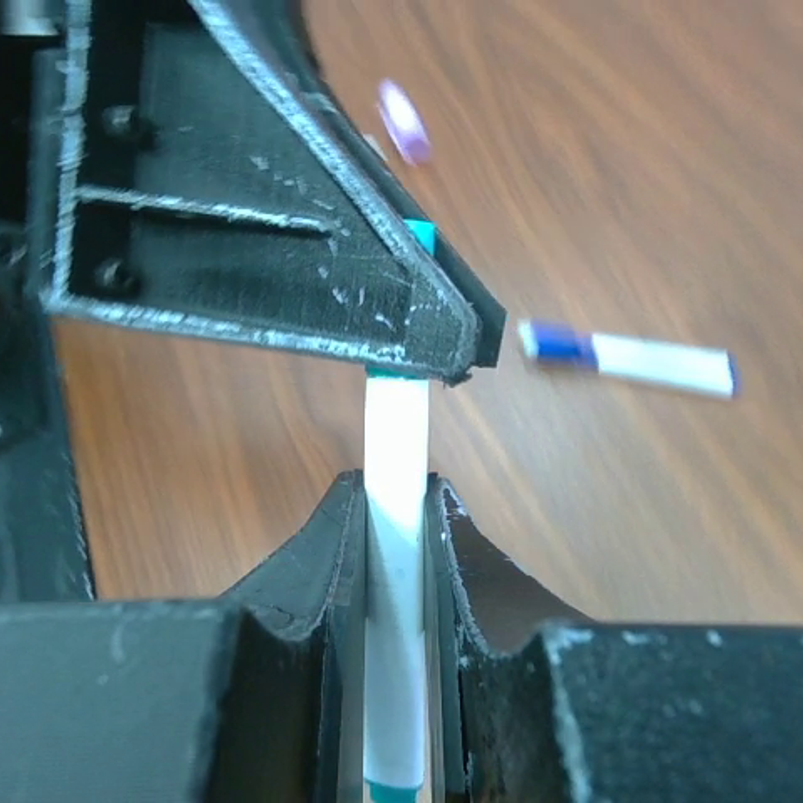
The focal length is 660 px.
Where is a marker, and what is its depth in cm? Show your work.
Pixel: (678, 367)
Opposite edges: (520, 340), (736, 376)
Size in the image = sqrt((736 - 520)^2 + (376 - 340)^2) = 219 px
Physical size: about 11.3 cm
Distance from the camera = focal length * physical size / size in the image = 660 * 11.3 / 219 = 34.1 cm
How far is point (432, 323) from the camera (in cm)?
11.7
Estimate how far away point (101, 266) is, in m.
0.12
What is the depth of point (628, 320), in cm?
36.5
